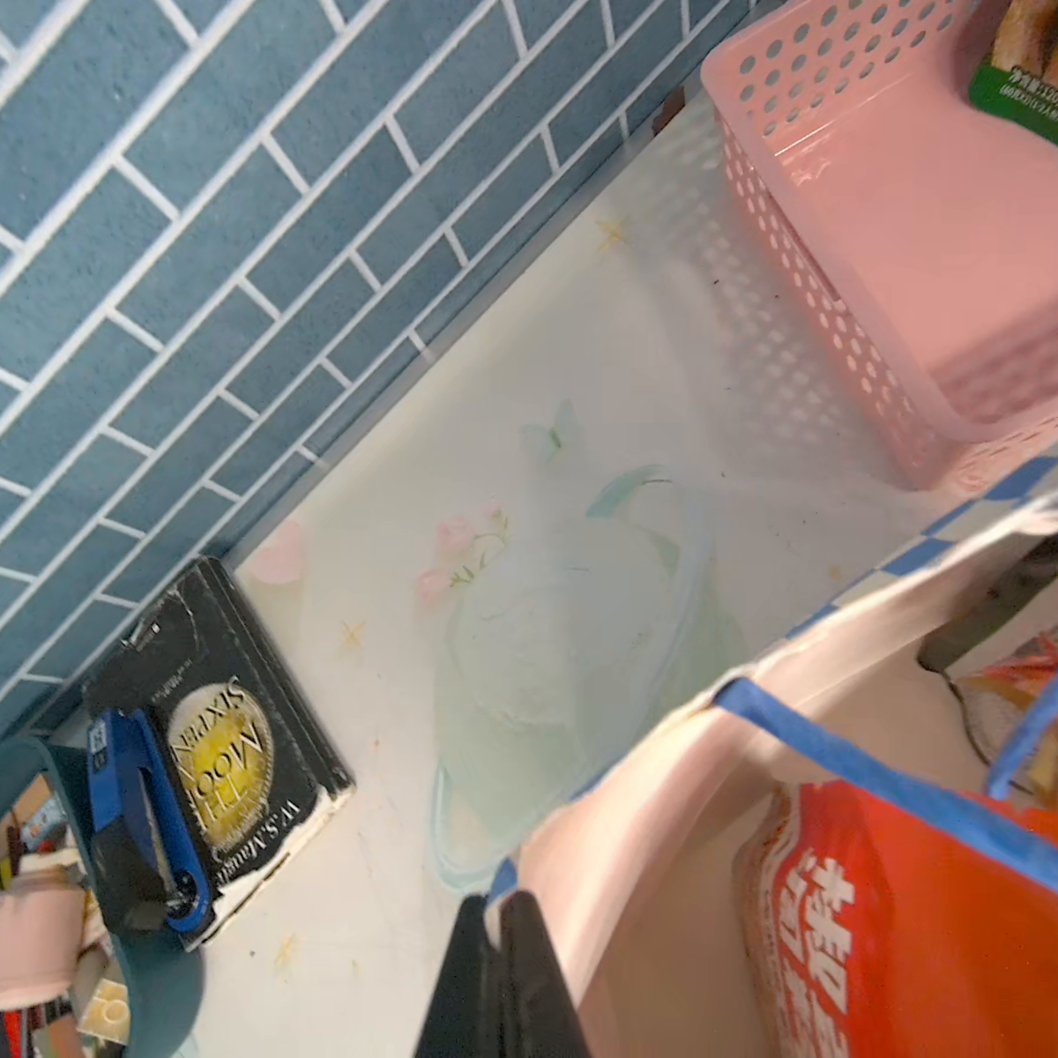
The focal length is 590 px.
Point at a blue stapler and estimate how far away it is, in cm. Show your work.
Location: (150, 861)
Edge pixels: (122, 710), (162, 925)
Span in pixels = √((162 - 122)² + (925 - 710)²) = 219 px
Physical span ≈ 14.1 cm
Distance from the camera = focal length · physical span / span in pixels = 590 · 14.1 / 219 = 38.0 cm
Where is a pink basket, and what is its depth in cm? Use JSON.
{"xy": [1002, 292], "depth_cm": 32.6}
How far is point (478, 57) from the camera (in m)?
0.344
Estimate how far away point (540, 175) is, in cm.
42.3
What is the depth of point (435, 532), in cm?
41.9
